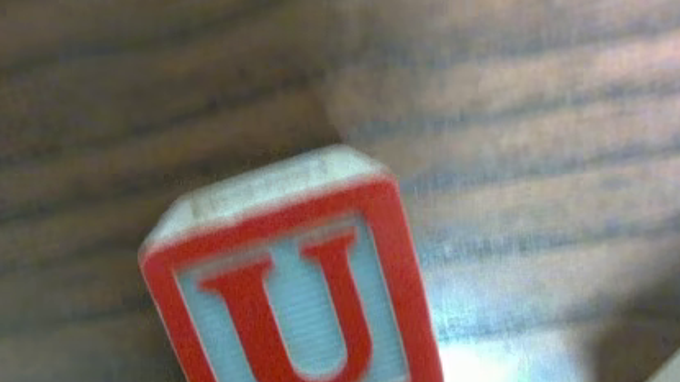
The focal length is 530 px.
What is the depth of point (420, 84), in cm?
8.5
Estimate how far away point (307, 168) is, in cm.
7.4
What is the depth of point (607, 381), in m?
0.10
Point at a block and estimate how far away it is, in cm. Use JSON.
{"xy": [281, 264], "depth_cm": 6.0}
